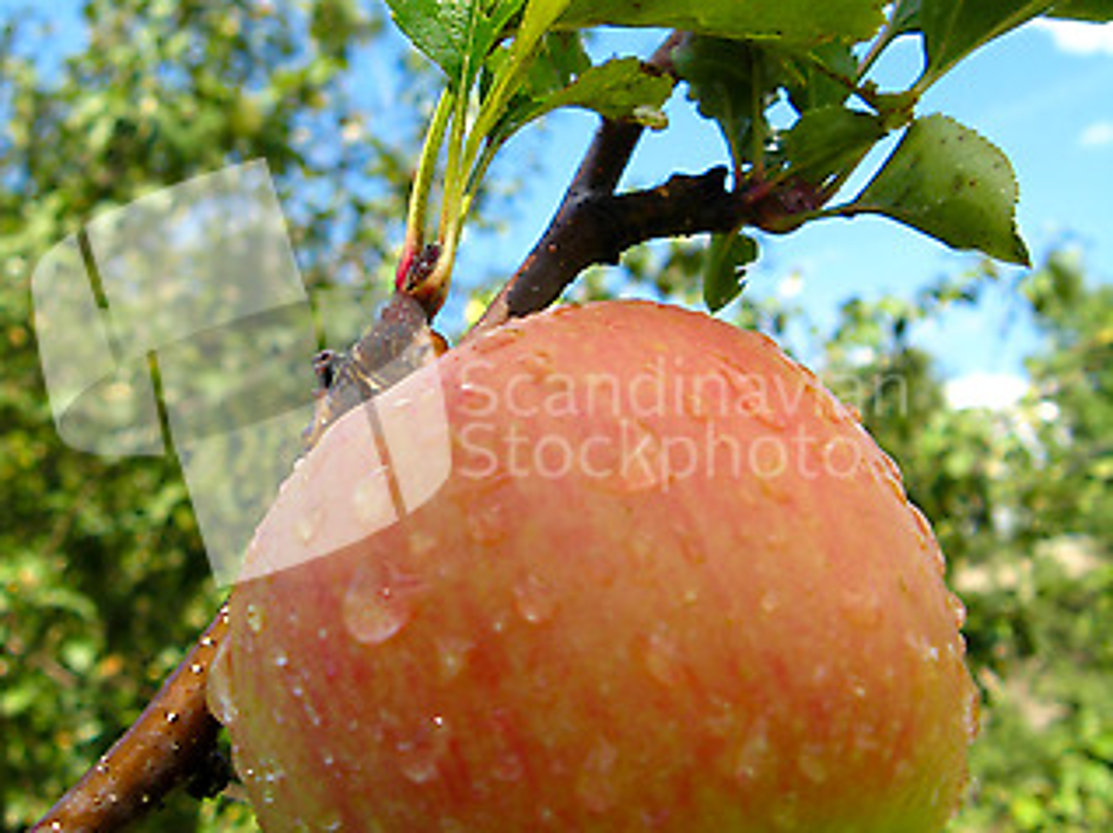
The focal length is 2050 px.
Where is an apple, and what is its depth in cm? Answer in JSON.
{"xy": [596, 666], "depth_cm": 19.8}
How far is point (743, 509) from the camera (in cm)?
20.8
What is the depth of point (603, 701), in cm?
19.7
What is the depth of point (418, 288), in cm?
24.2
